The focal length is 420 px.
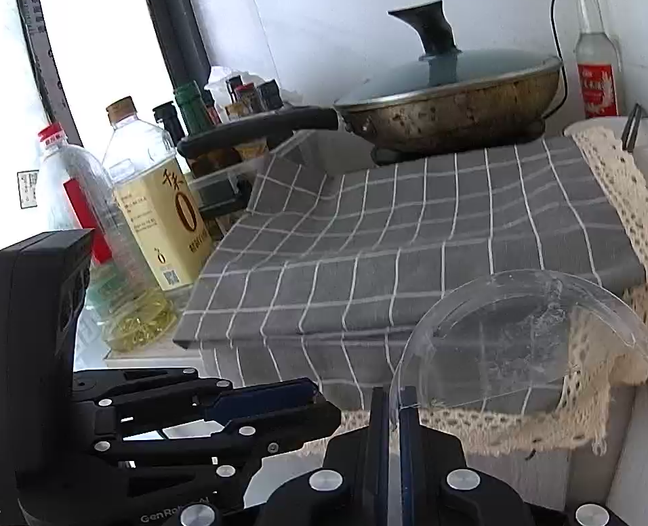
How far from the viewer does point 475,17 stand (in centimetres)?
56.6

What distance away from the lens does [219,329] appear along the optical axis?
318 mm

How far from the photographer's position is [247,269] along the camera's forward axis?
358 mm

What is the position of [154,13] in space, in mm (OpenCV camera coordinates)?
(-357, -493, 672)

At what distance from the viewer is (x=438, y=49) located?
1.561 ft

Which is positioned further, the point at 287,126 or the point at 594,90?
the point at 594,90

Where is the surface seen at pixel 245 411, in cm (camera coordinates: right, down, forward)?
(-3.8, 6.8, 18.4)

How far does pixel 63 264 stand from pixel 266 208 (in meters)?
0.360

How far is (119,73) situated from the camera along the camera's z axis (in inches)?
29.27

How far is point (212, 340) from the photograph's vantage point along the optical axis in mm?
325

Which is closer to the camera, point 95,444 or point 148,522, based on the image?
point 148,522

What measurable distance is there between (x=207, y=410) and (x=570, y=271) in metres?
0.216

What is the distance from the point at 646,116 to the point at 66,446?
26.52 inches

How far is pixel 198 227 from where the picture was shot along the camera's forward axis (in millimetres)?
483

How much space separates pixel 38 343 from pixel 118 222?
1.237 ft

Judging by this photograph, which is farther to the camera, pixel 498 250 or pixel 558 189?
pixel 558 189

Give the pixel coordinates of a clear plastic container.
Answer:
[522, 335]

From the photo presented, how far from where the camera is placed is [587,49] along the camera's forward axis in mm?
477
